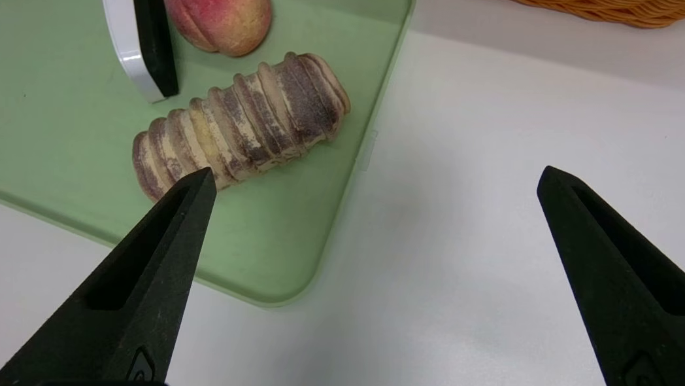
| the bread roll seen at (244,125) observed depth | 272 millimeters. |
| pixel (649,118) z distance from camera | 283 millimeters. |
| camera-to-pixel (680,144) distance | 277 millimeters. |
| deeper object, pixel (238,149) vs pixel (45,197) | Pixel (45,197). |
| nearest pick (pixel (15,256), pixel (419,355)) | Pixel (419,355). |
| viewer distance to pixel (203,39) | 298 millimeters. |
